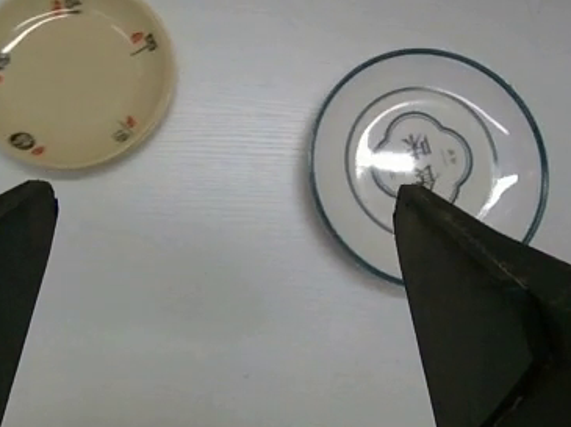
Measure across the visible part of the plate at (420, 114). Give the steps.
Actual span: about 18.8 cm
Edges: (314, 194), (533, 121)
Apparent span = sqrt((533 - 314)^2 + (194 - 121)^2) = 231 px
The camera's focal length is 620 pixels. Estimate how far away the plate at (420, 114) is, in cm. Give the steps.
Depth = focal length * actual span / apparent span = 620 * 18.8 / 231 = 50.5 cm
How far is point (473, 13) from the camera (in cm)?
51.1
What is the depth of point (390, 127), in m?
0.486
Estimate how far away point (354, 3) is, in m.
0.508
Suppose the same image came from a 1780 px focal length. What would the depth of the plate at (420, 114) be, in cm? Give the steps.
Depth = focal length * actual span / apparent span = 1780 * 18.8 / 231 = 144.9 cm
